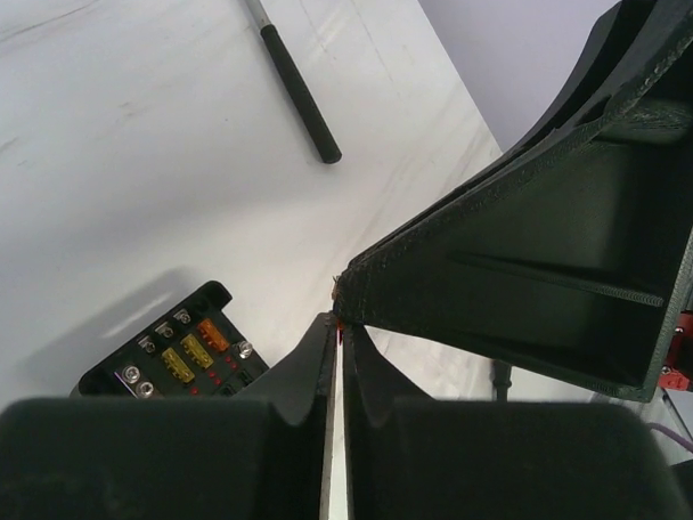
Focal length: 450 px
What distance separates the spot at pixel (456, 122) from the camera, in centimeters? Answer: 57.0 centimeters
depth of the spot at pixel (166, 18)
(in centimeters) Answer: 34.1 centimeters
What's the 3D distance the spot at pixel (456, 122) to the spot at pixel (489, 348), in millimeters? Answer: 505 millimeters
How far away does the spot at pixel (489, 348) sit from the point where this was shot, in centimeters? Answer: 11.7 centimeters
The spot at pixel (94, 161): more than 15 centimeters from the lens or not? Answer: yes
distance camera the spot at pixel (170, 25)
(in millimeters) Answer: 340 millimeters
